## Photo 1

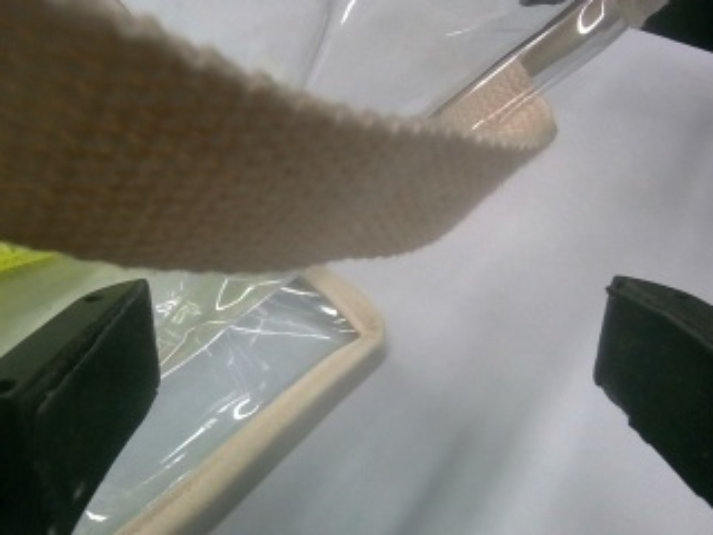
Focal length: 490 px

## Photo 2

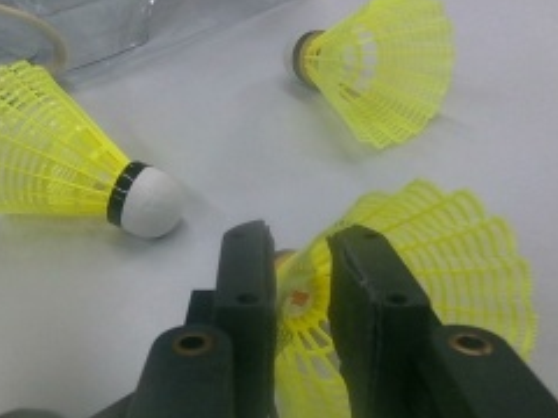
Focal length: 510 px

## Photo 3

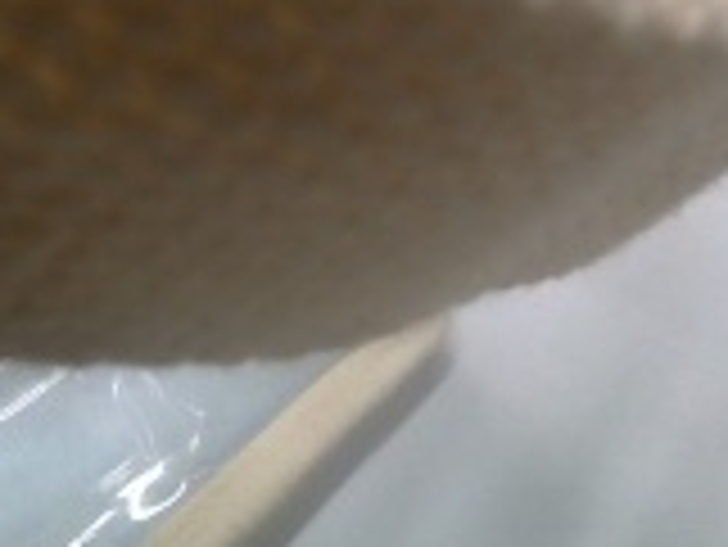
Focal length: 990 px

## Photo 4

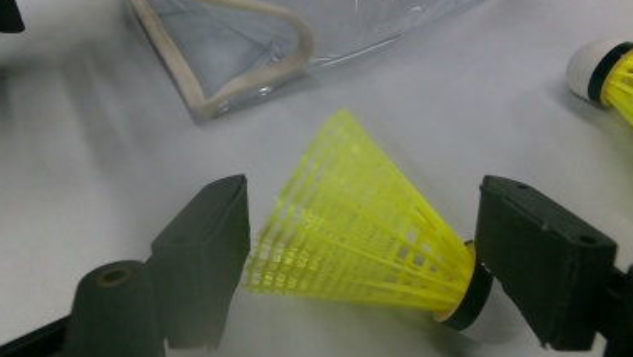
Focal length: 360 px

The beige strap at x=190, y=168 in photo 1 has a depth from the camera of 4 cm.
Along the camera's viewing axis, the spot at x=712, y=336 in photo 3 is 19 cm out.
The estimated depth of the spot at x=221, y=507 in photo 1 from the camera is 13 cm.
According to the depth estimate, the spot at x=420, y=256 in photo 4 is 10 cm from the camera.
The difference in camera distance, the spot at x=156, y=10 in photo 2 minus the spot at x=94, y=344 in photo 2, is 19 cm.
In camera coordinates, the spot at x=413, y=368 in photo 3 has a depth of 17 cm.
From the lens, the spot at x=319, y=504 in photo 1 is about 14 cm away.
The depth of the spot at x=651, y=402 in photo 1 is 8 cm.
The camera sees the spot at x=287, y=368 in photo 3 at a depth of 16 cm.
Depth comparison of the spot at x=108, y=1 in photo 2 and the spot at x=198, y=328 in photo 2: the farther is the spot at x=108, y=1 in photo 2.
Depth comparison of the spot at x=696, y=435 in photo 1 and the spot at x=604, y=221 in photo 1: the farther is the spot at x=604, y=221 in photo 1.
